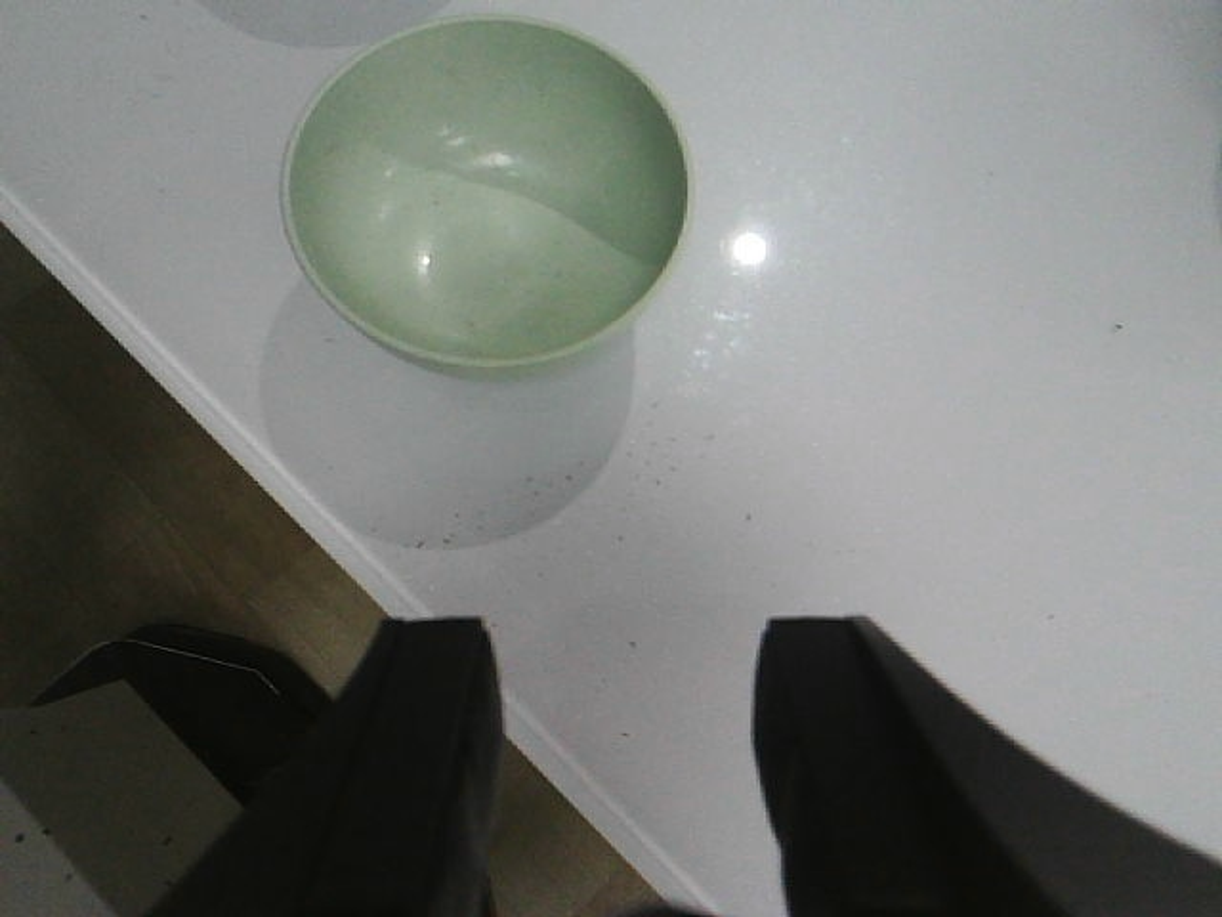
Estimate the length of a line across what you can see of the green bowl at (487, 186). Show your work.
True size ≈ 12.1 cm
Opposite edges: (287, 193), (686, 193)
Size in the image = 686 − 287 = 399 px
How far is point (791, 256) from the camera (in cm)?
36.3
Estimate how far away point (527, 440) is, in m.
0.33
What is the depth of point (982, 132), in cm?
38.5
